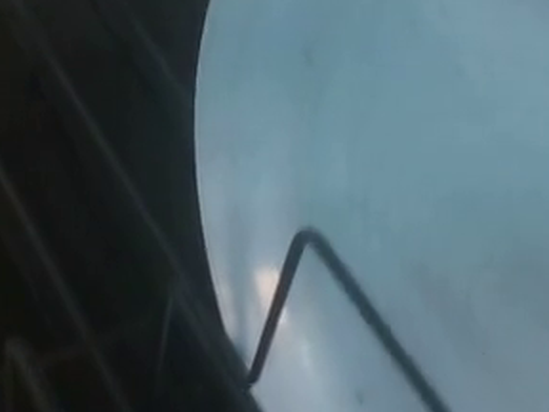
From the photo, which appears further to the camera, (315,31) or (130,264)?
(130,264)

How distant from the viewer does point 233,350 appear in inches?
11.43

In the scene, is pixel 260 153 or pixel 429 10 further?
pixel 260 153

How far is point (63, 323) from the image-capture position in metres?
0.304

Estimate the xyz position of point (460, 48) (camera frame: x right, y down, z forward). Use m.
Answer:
(0.032, -0.027, 0.195)

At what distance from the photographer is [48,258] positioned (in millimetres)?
313

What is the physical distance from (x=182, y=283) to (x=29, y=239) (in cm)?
4.7

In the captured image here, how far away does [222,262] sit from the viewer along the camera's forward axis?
0.915 ft

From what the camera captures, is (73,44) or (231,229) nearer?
(231,229)

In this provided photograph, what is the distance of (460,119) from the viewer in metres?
0.202

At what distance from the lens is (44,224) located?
323mm

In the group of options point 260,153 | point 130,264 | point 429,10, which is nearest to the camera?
point 429,10

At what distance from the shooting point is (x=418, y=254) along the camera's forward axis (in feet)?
0.737

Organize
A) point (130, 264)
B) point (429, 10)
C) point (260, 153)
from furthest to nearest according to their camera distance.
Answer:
point (130, 264) > point (260, 153) > point (429, 10)

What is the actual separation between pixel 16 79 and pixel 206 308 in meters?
0.102

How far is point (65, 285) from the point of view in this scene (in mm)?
308

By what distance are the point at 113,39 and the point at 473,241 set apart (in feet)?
0.637

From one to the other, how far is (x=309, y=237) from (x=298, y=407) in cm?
4.8

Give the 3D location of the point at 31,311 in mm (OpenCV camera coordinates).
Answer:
(-63, 28, 305)

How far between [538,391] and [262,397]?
93 millimetres

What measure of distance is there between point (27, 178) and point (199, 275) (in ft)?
0.196

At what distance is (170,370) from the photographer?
0.983 feet

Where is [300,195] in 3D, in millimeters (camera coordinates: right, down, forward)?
(6, -2, 253)
